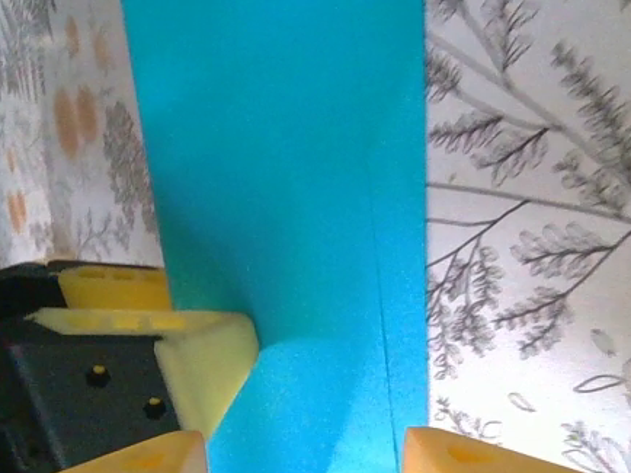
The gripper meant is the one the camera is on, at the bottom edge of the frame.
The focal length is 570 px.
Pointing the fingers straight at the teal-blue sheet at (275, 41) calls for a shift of 6 mm left and 56 mm up.
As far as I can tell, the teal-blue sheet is 151 mm from the camera.
